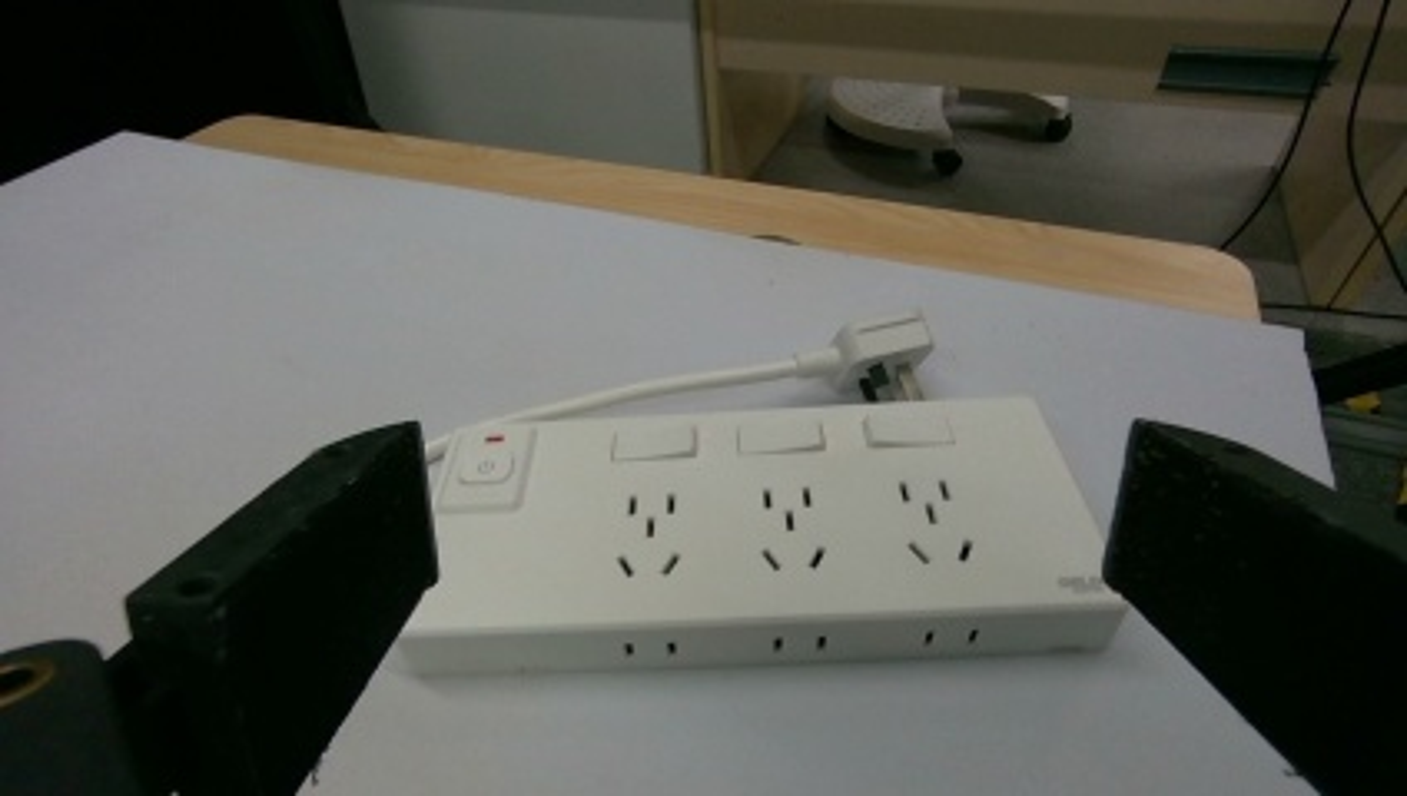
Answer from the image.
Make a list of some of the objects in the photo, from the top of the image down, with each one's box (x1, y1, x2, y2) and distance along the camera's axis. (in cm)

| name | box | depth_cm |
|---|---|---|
| white office chair base | [826, 80, 1072, 176] | 176.1 |
| white power strip | [402, 398, 1125, 673] | 22.0 |

